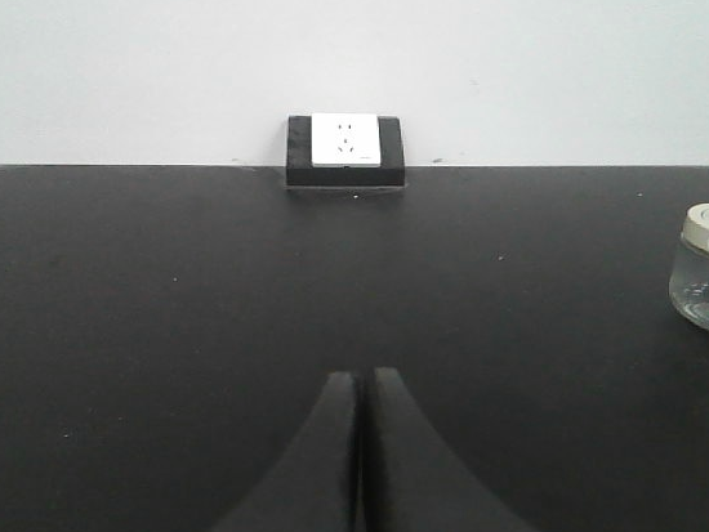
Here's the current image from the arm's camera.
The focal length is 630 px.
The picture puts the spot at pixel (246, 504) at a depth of 2.9 in.
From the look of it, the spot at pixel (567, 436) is 14.6 in from the camera.
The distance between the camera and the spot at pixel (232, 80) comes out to 31.6 in.
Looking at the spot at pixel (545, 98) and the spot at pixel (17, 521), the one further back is the spot at pixel (545, 98).
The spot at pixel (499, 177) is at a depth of 32.3 in.
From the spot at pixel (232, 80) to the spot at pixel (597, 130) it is 19.4 in.
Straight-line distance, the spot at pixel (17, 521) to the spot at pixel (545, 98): 29.8 in.
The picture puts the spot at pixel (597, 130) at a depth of 33.8 in.
